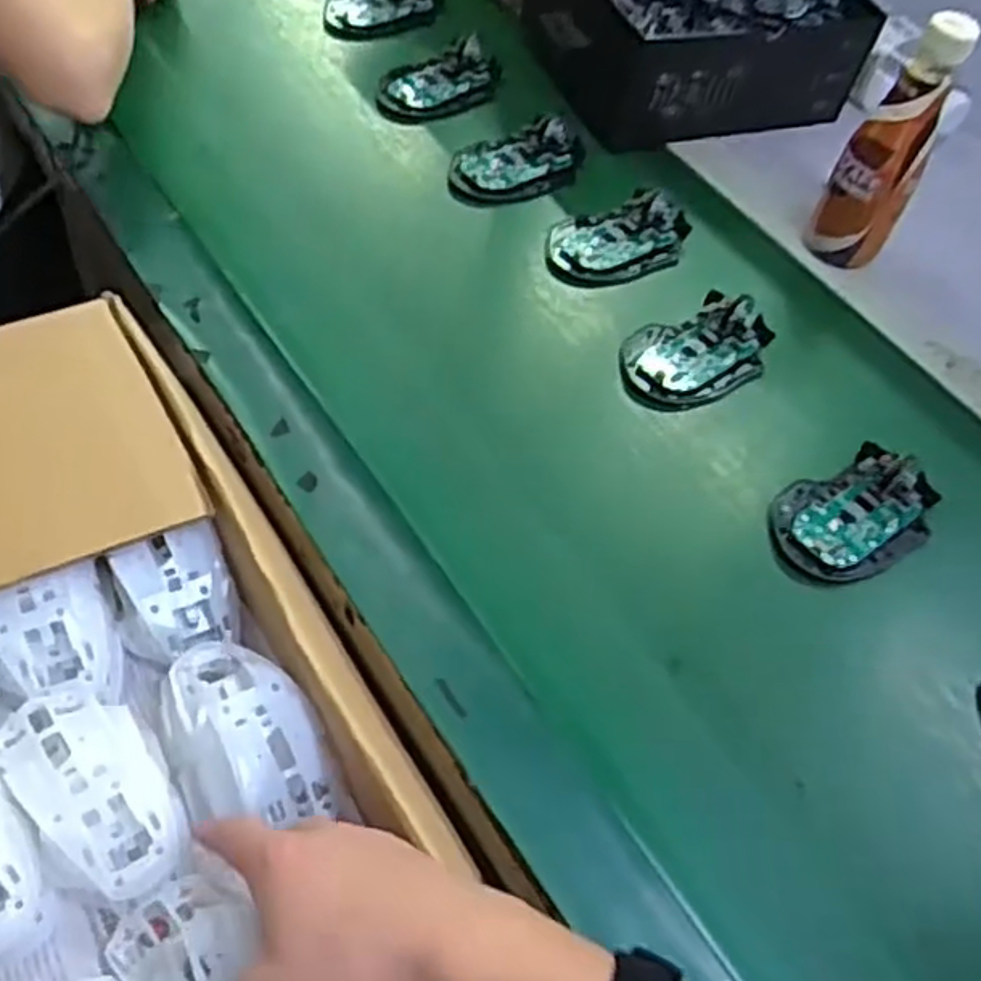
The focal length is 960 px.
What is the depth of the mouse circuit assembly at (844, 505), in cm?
59.3
